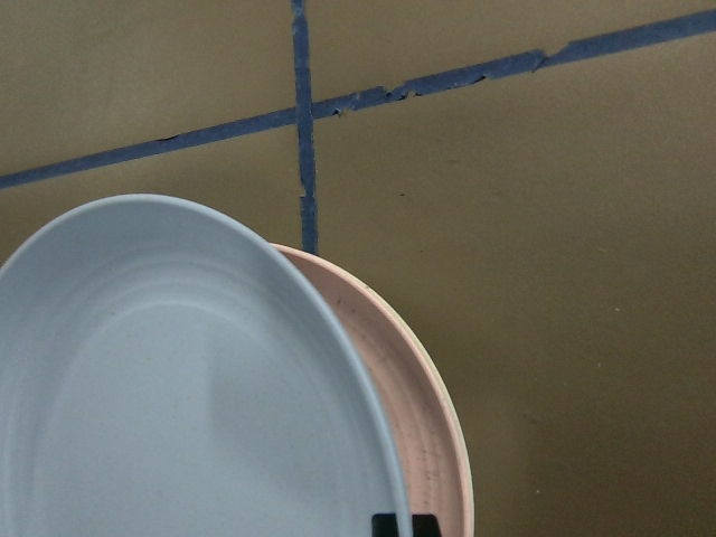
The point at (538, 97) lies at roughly 24.7 centimeters from the camera.
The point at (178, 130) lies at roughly 32.2 centimeters from the camera.
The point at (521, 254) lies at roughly 24.3 centimeters from the camera.
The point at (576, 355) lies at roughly 23.0 centimeters from the camera.
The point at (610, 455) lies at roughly 22.1 centimeters from the camera.
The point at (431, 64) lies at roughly 26.8 centimeters from the camera.
